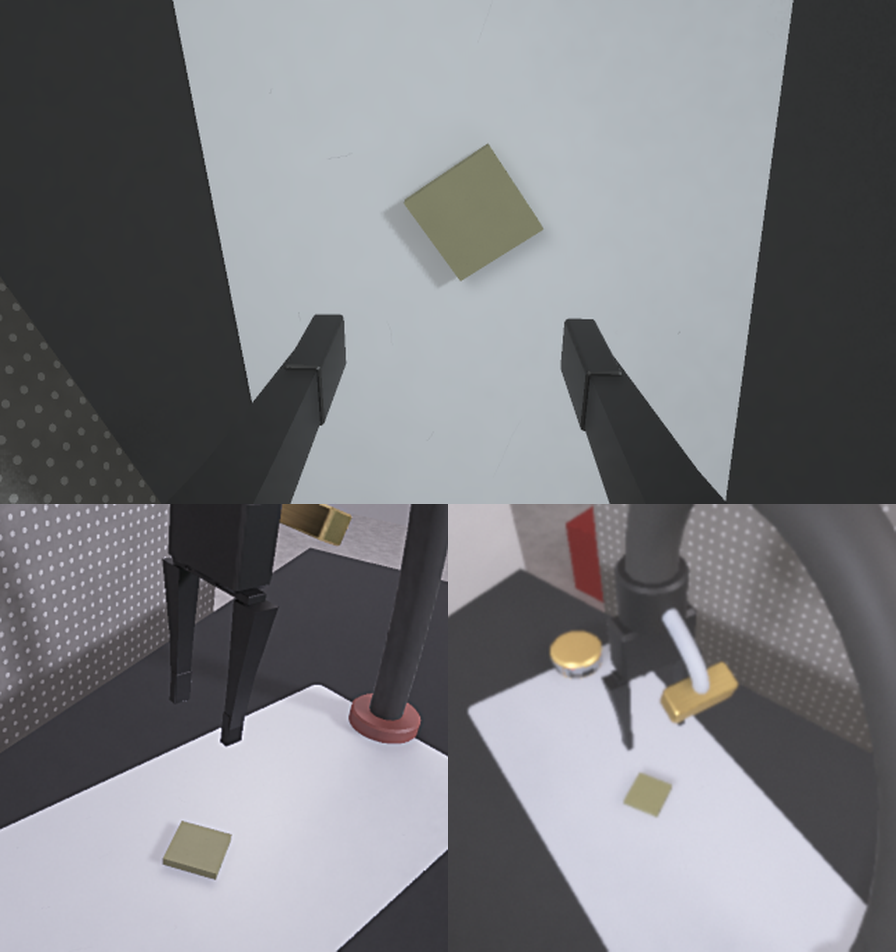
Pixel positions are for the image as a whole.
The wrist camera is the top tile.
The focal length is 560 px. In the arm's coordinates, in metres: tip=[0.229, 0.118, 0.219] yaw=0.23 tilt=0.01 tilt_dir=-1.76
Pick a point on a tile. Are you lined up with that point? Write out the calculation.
Tile: at (474, 213)
Going straight down, the gripper lands at: (456, 211)
Error right in the image: about 0.009 m
Error up in the image: about -0.001 m
Image right, in the arm's axes = (cos(yaw), sin(yaw)) = (cos(0.23), sin(0.23)) = (0.974, 0.228)
Image up, in the arm's axes = (-sin(yaw), cos(yaw)) = (-0.228, 0.974)
Move = error right * image right + error up * image up = 0.009 * (0.974, 0.228) + (-0.001) * (-0.228, 0.974) = (0.009, 0.001) m
New position = tip + move = (0.229, 0.118) + (0.009, 0.001) = (0.238, 0.119) m
Distance to move = sqrt(0.009^2 + 0.001^2) = 0.009 m
Lined up (within 0.02 m)? 0.009 < 0.02, so yes
